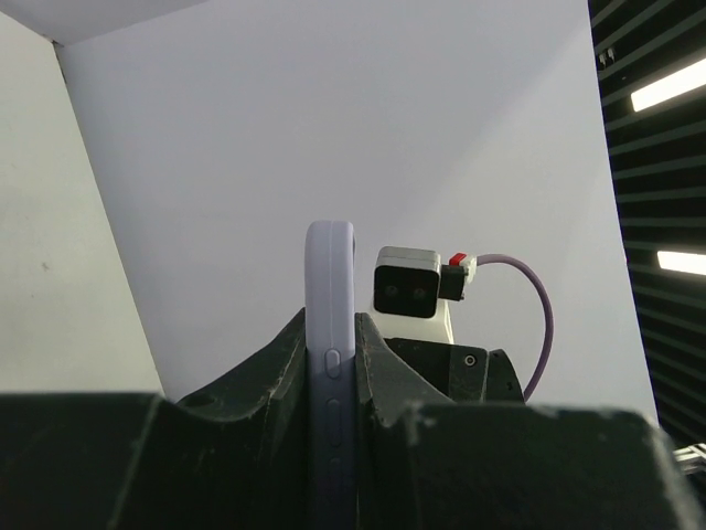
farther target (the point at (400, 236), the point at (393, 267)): The point at (400, 236).
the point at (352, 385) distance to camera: 0.103 metres.
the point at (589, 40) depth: 0.801 metres.
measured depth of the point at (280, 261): 0.823 metres.
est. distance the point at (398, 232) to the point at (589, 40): 0.504 metres.
